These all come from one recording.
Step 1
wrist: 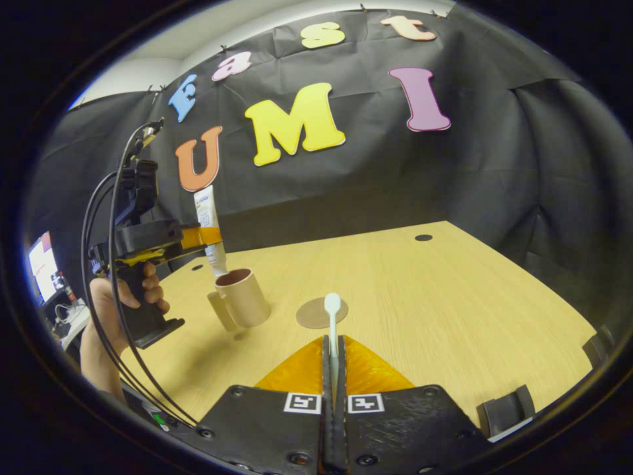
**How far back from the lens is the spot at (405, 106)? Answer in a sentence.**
In camera coordinates, the spot at (405, 106) has a depth of 51.5 centimeters.

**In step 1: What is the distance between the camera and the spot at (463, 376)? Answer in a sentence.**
Relative to the camera, the spot at (463, 376) sits at a depth of 13.8 centimeters.

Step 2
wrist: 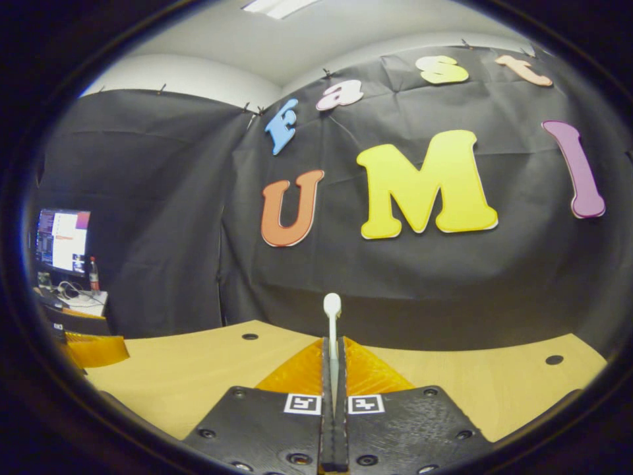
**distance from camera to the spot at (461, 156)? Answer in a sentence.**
The camera's distance to the spot at (461, 156) comes out to 39.2 centimeters.

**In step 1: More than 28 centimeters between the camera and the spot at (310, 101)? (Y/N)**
Y

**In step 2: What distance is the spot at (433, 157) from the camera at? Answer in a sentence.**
The distance from the camera to the spot at (433, 157) is 44.1 centimeters.

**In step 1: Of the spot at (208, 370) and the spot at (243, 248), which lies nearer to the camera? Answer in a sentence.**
Checking the spot at (208, 370) against the spot at (243, 248), the one with less depth is the spot at (208, 370).

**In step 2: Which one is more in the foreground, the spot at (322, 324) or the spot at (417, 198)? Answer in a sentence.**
Between the spot at (417, 198) and the spot at (322, 324), the nearer to the camera turns out to be the spot at (417, 198).

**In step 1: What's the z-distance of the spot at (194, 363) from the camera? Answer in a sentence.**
Relative to the camera, the spot at (194, 363) sits at a depth of 24.5 centimeters.

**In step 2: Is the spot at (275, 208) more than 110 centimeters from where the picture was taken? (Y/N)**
N

